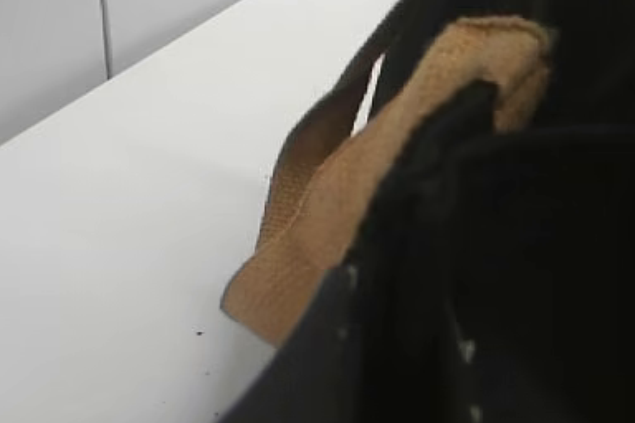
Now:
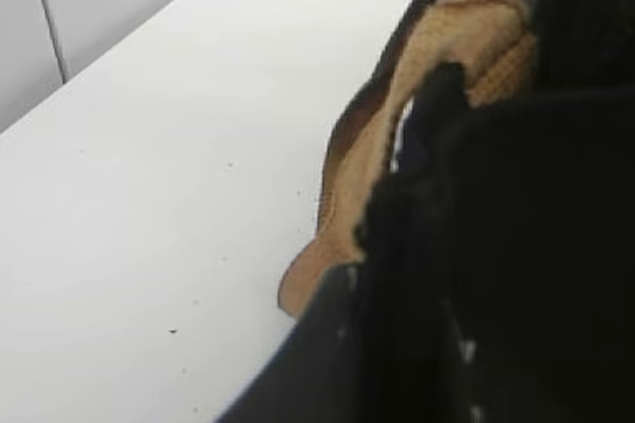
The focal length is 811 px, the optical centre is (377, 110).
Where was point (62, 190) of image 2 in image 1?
[94, 178]
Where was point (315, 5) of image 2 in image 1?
[353, 32]
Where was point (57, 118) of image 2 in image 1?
[96, 110]
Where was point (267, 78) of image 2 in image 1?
[300, 95]
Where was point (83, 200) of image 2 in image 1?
[114, 190]
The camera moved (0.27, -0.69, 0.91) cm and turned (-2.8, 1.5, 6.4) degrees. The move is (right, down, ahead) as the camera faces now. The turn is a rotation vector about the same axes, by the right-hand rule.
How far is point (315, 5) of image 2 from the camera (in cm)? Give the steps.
Match in image 1: (353, 32)
Lens distortion: small
With the camera's turn undone = (353, 32) rotated by (2.8, -1.5, -6.4) degrees = (321, -4)
Parallax in y = -4 - 5 = -9 px, too small to triangulate
Depth ≈ 45.7 cm
